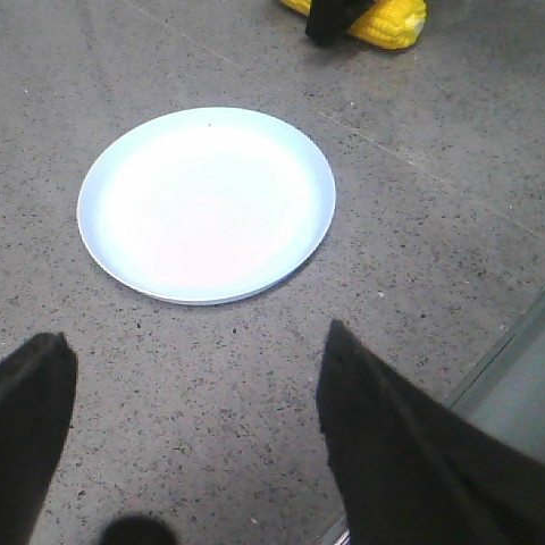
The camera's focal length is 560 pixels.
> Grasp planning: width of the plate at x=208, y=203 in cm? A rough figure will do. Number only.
18
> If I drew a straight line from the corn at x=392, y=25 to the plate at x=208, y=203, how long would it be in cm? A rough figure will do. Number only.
23
